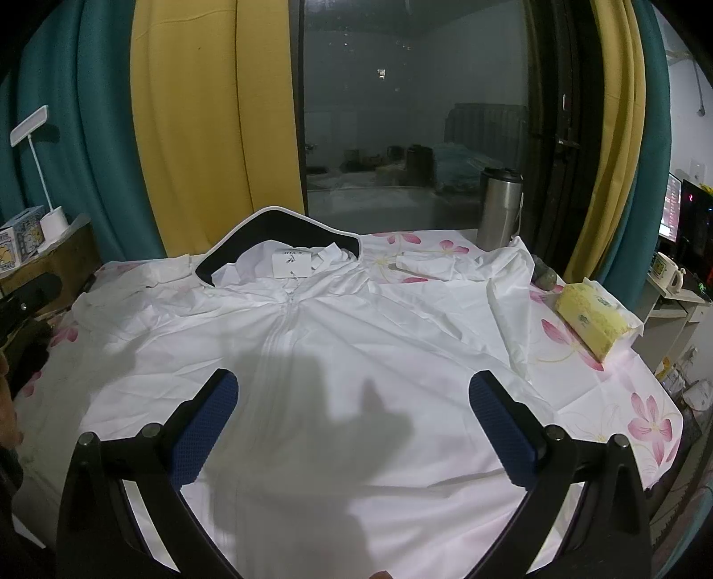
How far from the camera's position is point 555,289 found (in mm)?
395

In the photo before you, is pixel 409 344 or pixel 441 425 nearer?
pixel 441 425

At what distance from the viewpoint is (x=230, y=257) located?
1.308ft

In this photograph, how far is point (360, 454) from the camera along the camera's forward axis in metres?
0.19

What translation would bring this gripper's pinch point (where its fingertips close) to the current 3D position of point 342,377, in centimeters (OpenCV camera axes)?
(-1.3, 4.3, 12.5)

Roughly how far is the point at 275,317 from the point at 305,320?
0.04 metres

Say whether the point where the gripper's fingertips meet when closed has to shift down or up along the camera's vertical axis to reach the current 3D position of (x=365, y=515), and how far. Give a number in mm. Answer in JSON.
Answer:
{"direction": "down", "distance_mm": 120}

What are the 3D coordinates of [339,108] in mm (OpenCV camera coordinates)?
(-38, -457, 566)

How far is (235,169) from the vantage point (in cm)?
42.6

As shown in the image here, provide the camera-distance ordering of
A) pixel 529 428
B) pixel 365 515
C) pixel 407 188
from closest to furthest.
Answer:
1. pixel 529 428
2. pixel 365 515
3. pixel 407 188

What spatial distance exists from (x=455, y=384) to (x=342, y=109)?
25.36 inches

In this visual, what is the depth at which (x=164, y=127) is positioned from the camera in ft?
1.03

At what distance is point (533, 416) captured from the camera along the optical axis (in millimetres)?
67

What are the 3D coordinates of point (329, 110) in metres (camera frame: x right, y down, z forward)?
(-0.062, -0.444, 0.558)

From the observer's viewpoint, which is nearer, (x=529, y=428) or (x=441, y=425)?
(x=529, y=428)

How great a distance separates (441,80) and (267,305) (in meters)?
0.80

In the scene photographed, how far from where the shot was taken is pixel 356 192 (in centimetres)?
72.3

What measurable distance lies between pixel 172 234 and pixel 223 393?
50.9cm

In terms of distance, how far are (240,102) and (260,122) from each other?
0.05 meters

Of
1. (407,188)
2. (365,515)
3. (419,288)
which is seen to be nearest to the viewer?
(365,515)

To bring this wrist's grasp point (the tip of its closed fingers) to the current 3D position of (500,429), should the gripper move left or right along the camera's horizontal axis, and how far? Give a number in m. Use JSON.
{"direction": "right", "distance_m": 0.047}

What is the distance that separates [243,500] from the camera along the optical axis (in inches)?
5.84

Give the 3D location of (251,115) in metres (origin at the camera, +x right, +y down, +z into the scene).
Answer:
(-0.170, -0.290, 0.357)

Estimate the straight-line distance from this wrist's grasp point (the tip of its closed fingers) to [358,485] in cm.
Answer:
11.3

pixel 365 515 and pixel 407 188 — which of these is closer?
pixel 365 515

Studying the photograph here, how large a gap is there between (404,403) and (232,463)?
0.16 meters

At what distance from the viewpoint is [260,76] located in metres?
0.31
